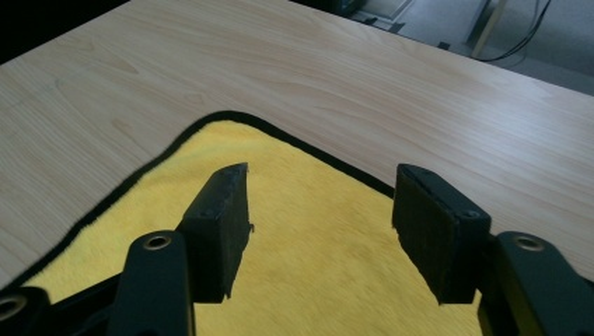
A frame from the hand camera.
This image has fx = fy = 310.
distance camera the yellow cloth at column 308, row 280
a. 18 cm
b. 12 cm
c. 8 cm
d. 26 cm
a.
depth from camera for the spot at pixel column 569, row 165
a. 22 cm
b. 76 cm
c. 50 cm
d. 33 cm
a.
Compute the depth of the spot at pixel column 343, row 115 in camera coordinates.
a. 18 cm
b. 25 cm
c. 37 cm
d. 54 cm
b.
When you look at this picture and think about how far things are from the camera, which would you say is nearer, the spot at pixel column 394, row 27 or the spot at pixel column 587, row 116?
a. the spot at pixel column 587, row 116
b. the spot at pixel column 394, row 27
a.
